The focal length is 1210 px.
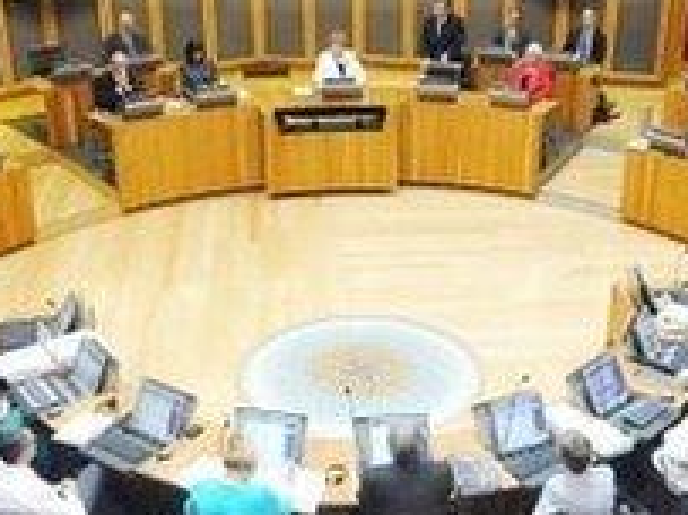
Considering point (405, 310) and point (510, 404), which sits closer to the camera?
point (510, 404)

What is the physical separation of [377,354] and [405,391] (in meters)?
0.66

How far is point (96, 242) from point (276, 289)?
225 cm

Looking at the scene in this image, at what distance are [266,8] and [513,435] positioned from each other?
11.1 meters

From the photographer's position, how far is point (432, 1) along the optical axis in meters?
17.6

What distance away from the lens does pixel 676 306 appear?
9497mm

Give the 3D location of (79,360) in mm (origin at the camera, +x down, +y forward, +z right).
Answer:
(724, 8414, -1818)

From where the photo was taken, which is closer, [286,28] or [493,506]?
[493,506]

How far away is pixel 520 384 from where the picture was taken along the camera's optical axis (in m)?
9.47

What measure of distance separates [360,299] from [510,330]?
1426 mm

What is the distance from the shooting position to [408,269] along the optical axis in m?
11.7

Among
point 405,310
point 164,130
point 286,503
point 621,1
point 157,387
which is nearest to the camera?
point 286,503

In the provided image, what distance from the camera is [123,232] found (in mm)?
12630

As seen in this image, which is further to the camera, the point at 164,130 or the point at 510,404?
the point at 164,130

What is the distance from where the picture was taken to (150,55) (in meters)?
15.3

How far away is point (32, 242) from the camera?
1238 cm

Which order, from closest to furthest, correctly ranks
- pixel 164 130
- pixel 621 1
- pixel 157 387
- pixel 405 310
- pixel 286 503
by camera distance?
pixel 286 503 < pixel 157 387 < pixel 405 310 < pixel 164 130 < pixel 621 1

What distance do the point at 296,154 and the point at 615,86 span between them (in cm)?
595

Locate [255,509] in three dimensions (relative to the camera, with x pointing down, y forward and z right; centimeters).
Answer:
(137, 646, -47)

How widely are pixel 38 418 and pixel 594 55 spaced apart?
9.90m

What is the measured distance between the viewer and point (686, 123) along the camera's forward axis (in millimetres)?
14087

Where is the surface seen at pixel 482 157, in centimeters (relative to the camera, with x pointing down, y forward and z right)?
(-108, 1351, 154)

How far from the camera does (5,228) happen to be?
12.1 metres
